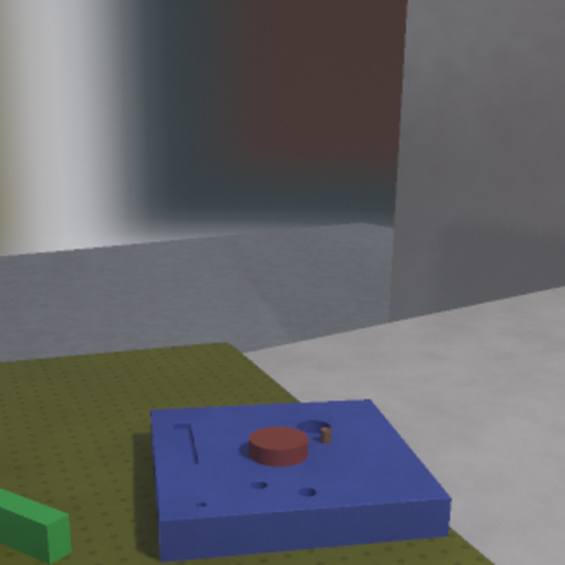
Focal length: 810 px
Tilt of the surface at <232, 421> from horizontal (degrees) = 0
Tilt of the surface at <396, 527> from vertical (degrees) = 0
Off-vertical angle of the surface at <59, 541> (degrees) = 0
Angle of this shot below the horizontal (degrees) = 12
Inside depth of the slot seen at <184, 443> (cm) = 0.3
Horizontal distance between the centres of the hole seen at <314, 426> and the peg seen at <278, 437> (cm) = 4.9
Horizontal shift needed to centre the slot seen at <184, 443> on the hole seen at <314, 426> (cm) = 8.2
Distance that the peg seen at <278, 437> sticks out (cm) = 1.0
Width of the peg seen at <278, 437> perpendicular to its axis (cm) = 3.4
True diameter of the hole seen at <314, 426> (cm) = 2.2
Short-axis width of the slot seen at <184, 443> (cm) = 1.1
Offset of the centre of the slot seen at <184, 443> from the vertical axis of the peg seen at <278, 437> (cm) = 5.7
